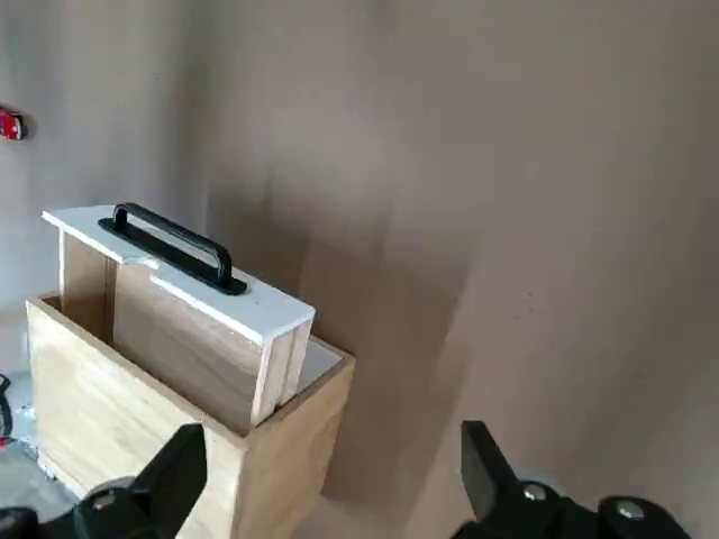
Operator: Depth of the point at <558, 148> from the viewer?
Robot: Approx. 39.2cm
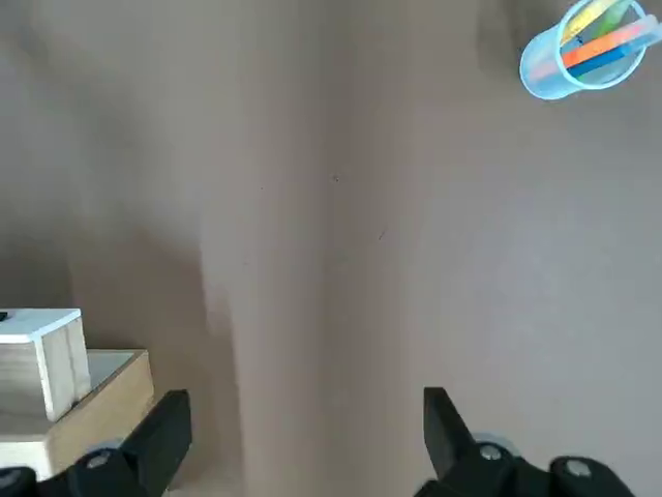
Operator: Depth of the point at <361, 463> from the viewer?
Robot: Approx. 62.9cm
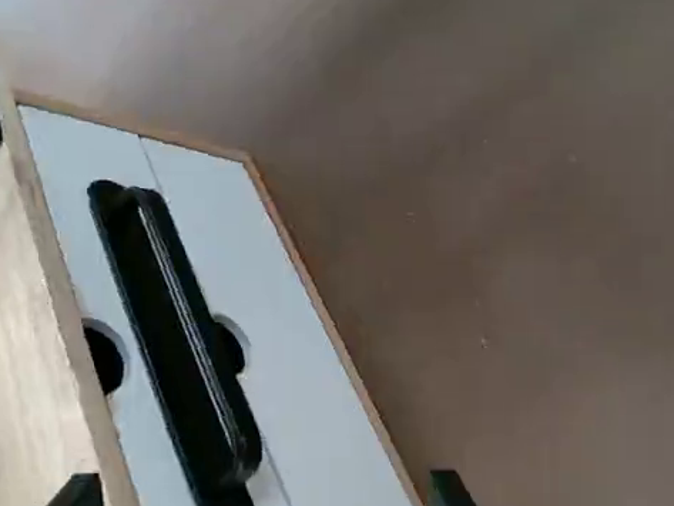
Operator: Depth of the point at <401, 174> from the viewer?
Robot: Approx. 38.8cm
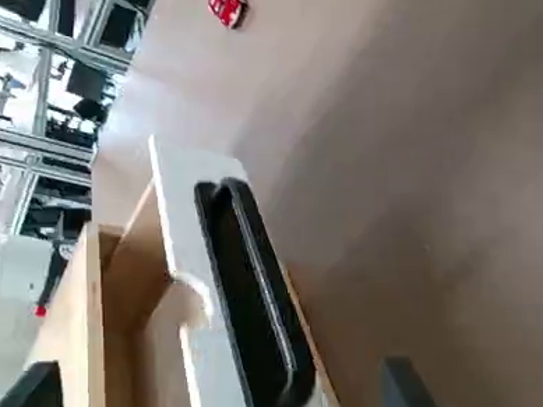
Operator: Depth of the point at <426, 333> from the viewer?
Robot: Approx. 39.6cm
